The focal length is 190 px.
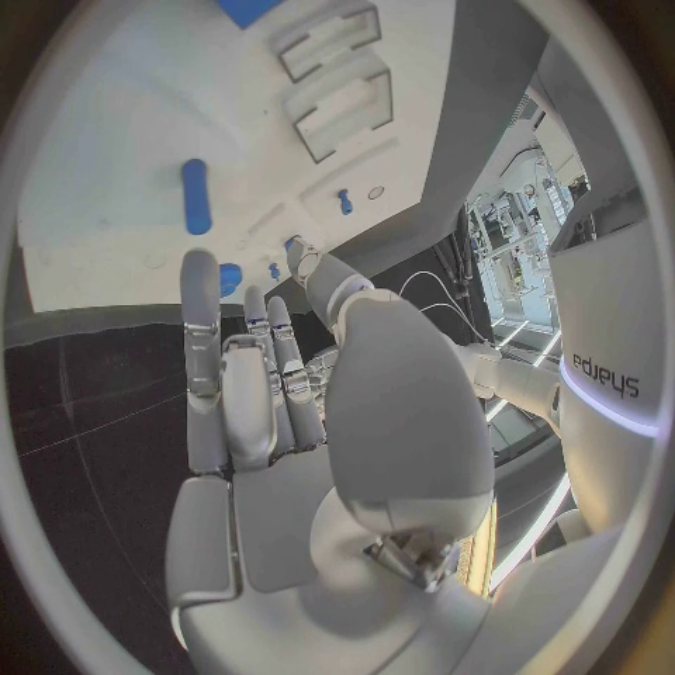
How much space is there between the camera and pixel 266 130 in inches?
3.86

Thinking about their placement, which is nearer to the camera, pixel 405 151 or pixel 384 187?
pixel 405 151

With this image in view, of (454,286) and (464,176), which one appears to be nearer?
(464,176)

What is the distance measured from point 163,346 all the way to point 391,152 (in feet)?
2.90

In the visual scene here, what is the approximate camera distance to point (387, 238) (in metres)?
0.40

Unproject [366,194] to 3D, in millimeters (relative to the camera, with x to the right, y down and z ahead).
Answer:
(44, -142, 210)

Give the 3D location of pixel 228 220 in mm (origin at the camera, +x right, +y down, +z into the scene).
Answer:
(-102, -93, 160)

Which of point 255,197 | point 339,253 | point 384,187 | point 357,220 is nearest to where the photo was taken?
point 255,197

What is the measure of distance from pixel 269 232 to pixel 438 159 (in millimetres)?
232

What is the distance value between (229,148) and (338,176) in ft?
0.35

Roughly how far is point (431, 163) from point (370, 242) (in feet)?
0.66

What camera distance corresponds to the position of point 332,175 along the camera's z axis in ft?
0.53

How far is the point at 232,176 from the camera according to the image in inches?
4.72

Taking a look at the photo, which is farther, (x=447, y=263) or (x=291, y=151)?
(x=447, y=263)

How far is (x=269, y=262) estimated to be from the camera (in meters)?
0.27

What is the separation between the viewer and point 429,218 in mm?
368

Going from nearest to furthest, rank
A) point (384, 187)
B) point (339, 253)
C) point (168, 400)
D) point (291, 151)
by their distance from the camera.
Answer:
point (291, 151) → point (384, 187) → point (339, 253) → point (168, 400)

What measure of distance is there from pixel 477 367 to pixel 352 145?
1.520ft

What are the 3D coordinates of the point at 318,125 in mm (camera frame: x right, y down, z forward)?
(-8, -109, 93)

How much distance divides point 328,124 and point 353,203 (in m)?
0.13

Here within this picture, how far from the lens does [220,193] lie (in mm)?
128

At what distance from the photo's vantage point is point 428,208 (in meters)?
0.32

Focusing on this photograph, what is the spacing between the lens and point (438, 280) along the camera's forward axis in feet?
2.14
